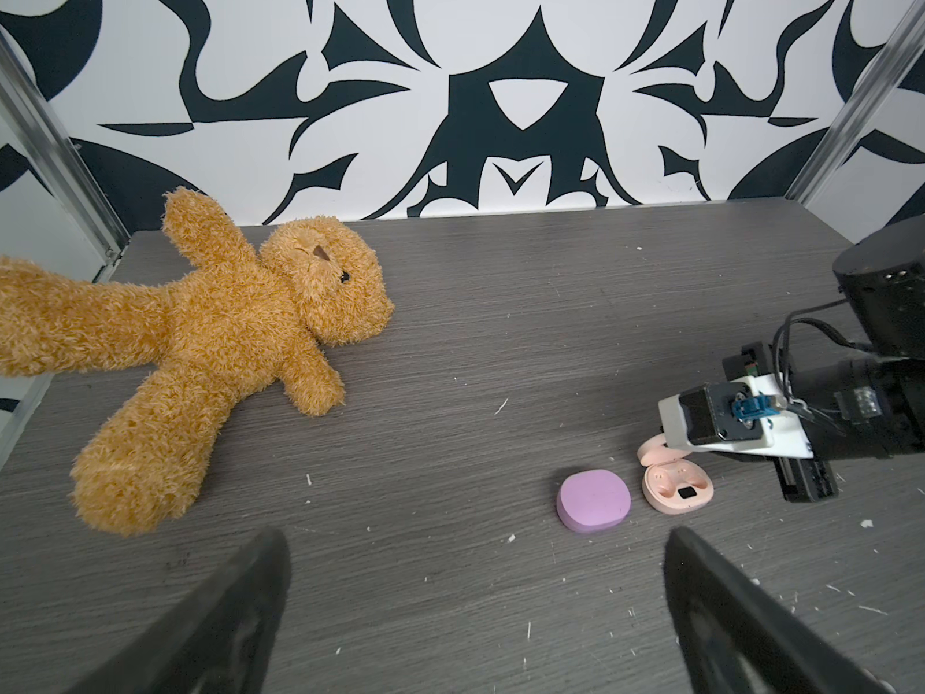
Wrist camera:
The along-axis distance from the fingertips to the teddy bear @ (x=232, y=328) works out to 24.4 cm.
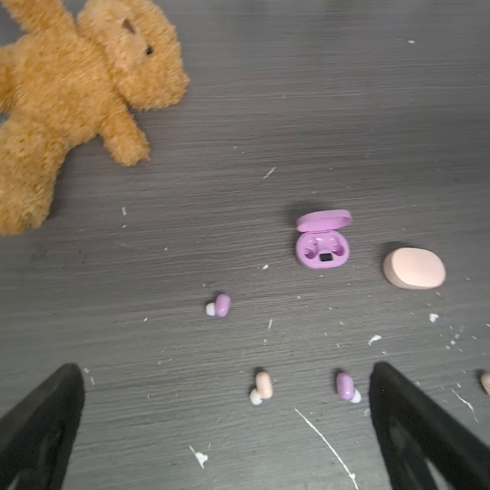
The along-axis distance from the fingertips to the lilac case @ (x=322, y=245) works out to 22.4 cm.
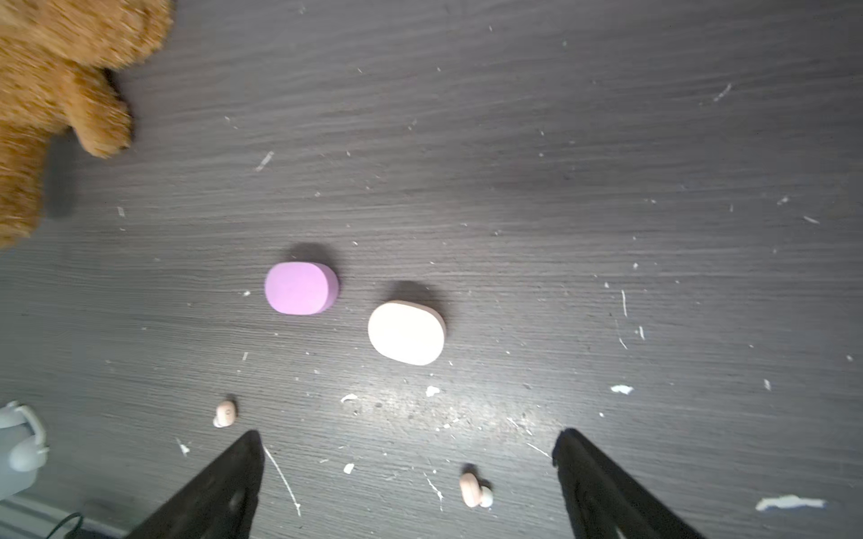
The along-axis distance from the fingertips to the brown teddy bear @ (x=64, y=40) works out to 25.6 cm.
